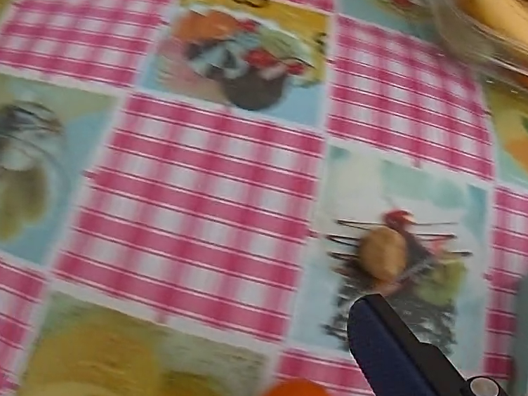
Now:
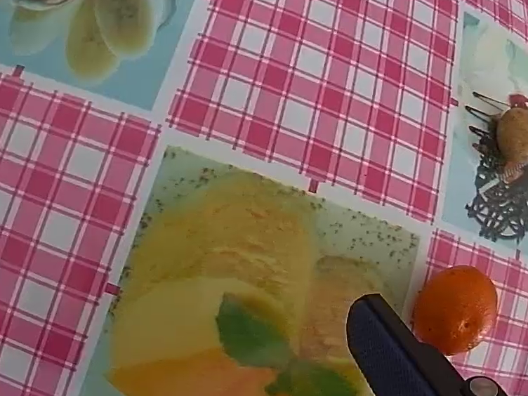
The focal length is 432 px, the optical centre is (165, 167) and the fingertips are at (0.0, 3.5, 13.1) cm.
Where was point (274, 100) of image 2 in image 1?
[135, 254]
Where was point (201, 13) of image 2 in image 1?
[82, 190]
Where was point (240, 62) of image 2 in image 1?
[109, 226]
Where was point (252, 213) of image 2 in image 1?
[110, 338]
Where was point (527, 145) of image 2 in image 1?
[385, 262]
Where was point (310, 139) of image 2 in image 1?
[163, 282]
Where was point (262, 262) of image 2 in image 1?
[116, 374]
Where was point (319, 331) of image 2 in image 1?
out of view
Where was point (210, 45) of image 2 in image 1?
[87, 215]
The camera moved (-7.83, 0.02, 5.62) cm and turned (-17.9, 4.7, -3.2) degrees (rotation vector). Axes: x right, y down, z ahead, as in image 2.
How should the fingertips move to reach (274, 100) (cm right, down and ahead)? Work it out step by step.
In image 1: (135, 254)
Lens distortion: small
Without the rotation = (135, 254) rotated by (17.9, -4.7, 3.2) degrees = (98, 115)
Parallax in x = 98 − 274 = -176 px
Pixels from centre = 98 − 165 = -67 px
Depth = (focal length × move right − pixels from centre × move ahead) / parallax = (432 × (-7.83) − (-67) × 5.62) / (-176) = (-3382.56 − (-376.54)) / (-176) = -3006.02 / (-176) = 17.1 cm
Right of the camera ≈ 4.5 cm
Down from the camera ≈ -2.7 cm
Offset = (right, down, depth) − fingertips = (4.5, -2.7, 17.1) − (0.0, 3.5, 13.1) = (4.5, -6.2, 4.0) cm
Between the fingers? no
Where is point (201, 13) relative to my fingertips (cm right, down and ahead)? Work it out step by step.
In image 1: (82, 190)
Lens distortion: small
Without the rotation = (82, 190) rotated by (17.9, -4.7, 3.2) degrees = (43, 45)
Parallax in x = 43 − 201 = -158 px
Pixels from centre = 43 − 165 = -122 px
Depth = (focal length × move right − pixels from centre × move ahead) / parallax = (432 × (-7.83) − (-122) × 5.62) / (-158) = (-3382.56 − (-685.64)) / (-158) = -2696.92 / (-158) = 17.1 cm
Right of the camera ≈ 1.5 cm
Down from the camera ≈ -6.4 cm
Offset = (right, down, depth) − fingertips = (1.5, -6.4, 17.1) − (0.0, 3.5, 13.1) = (1.5, -9.9, 4.0) cm
Between the fingers? no
